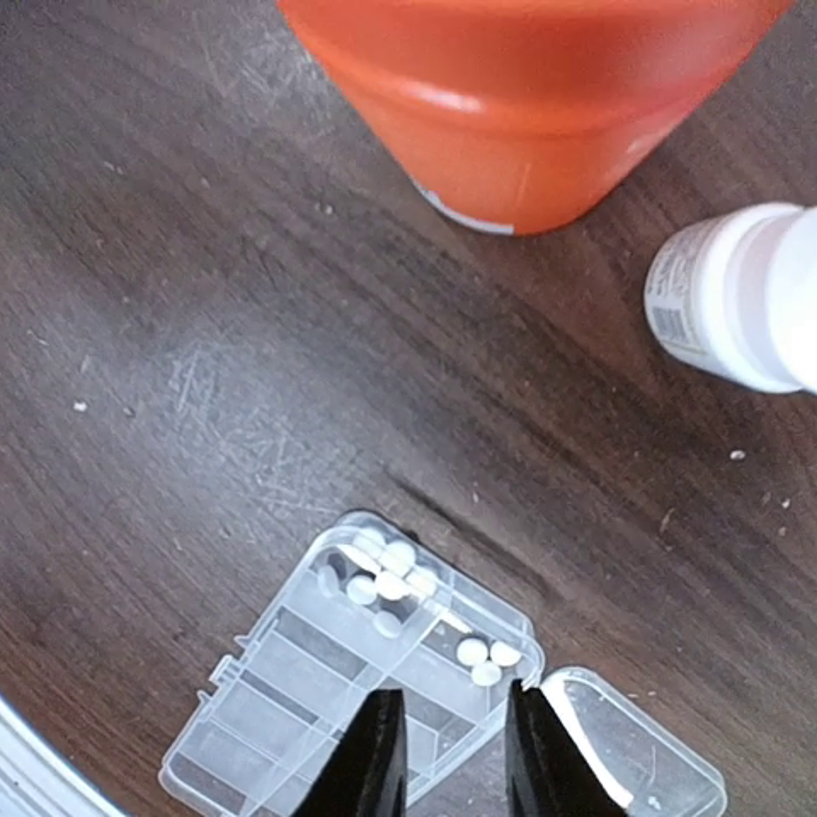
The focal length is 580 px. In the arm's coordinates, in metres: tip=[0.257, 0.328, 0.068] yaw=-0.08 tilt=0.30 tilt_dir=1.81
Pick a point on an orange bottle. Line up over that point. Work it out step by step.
Orange bottle: at (514, 106)
Spot straight below the gripper: (473, 590)
Error right in the picture ≈ 0.009 m
Error up in the picture ≈ 0.084 m
Picture right, in the arm's axes = (cos(yaw), sin(yaw)) = (cos(-0.08), sin(-0.08)) = (0.997, -0.080)
Picture up, in the arm's axes = (-sin(yaw), cos(yaw)) = (0.080, 0.997)
Move = error right × picture right + error up × picture up = 0.009 × (0.997, -0.080) + 0.084 × (0.080, 0.997) = (0.016, 0.083) m
Target = tip + move = (0.257, 0.328) + (0.016, 0.083) = (0.273, 0.411) m
Length of the move = √(0.016² + 0.083²) = 0.085 m
Lined up before the move (within 0.02 m)? 0.085 ≥ 0.02, so no
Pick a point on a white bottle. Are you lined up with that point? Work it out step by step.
White bottle: at (783, 298)
Spot straight below the gripper: (473, 590)
Error right in the picture ≈ 0.047 m
Error up in the picture ≈ 0.071 m
Picture right, in the arm's axes = (cos(yaw), sin(yaw)) = (cos(-0.08), sin(-0.08)) = (0.997, -0.080)
Picture up, in the arm's axes = (-sin(yaw), cos(yaw)) = (0.080, 0.997)
Move = error right × picture right + error up × picture up = 0.047 × (0.997, -0.080) + 0.071 × (0.080, 0.997) = (0.053, 0.067) m
Target = tip + move = (0.257, 0.328) + (0.053, 0.067) = (0.310, 0.395) m
Length of the move = √(0.053² + 0.067²) = 0.085 m
Lined up (within 0.02 m)? 0.085 ≥ 0.02, so no
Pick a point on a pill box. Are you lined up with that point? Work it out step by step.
Pill box: at (371, 613)
Spot straight below the gripper: (473, 590)
Error right in the picture ≈ -0.027 m
Error up in the picture ≈ -0.006 m
Picture right, in the arm's axes = (cos(yaw), sin(yaw)) = (cos(-0.08), sin(-0.08)) = (0.997, -0.080)
Picture up, in the arm's axes = (-sin(yaw), cos(yaw)) = (0.080, 0.997)
Move = error right × picture right + error up × picture up = -0.027 × (0.997, -0.080) + (-0.006) × (0.080, 0.997) = (-0.027, -0.004) m
Target = tip + move = (0.257, 0.328) + (-0.027, -0.004) = (0.230, 0.324) m
Length of the move = √((-0.027)² + (-0.004)²) = 0.027 m
Lined up (within 0.02 m)? 0.027 ≥ 0.02, so no
